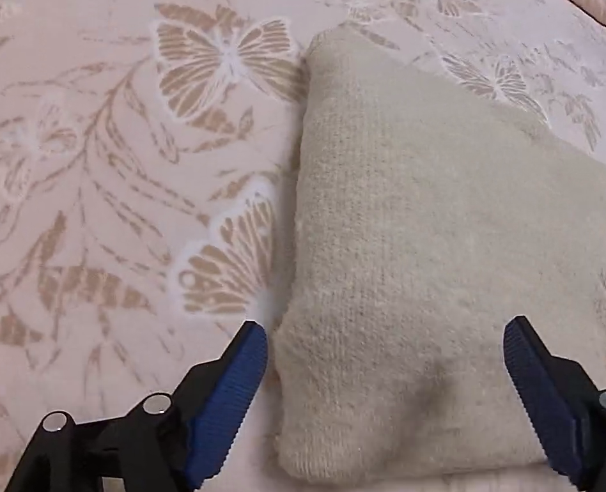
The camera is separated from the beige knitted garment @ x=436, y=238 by 15.9 cm.
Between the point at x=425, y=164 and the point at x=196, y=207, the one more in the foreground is the point at x=425, y=164.
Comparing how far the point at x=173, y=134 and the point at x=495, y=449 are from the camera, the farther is the point at x=173, y=134.
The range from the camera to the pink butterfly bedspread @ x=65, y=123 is 20.3 cm.
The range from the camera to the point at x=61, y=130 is 20.0 cm.
